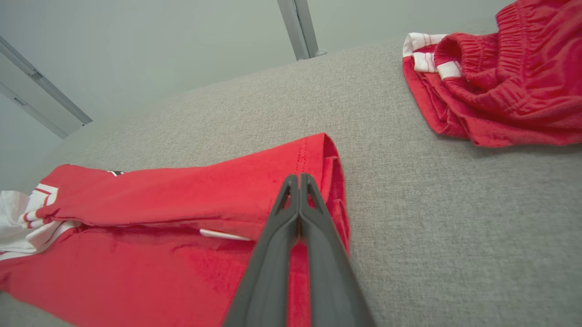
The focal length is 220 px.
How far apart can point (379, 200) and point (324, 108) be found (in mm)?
113

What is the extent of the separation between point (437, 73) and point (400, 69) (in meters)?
0.043

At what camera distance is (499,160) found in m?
0.134

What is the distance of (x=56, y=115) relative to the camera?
33.49 inches

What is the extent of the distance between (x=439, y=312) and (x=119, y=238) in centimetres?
23.6

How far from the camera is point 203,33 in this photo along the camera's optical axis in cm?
61.1

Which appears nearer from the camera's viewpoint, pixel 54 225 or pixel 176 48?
pixel 54 225

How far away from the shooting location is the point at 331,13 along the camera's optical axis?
1.796 ft

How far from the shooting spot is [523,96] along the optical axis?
11.8cm

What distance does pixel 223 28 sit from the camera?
595 mm

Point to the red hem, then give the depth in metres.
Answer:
[318, 150], 0.142 metres

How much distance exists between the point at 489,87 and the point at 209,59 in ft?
2.265

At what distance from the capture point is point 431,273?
0.112 m

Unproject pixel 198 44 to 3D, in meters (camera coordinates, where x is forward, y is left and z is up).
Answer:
(0.636, 0.265, 0.342)

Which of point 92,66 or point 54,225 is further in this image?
point 92,66

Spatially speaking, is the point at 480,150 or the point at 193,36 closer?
the point at 480,150

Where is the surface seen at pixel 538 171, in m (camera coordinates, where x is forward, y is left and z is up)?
(0.123, -0.142, -0.005)

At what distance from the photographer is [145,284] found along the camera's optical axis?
155 mm
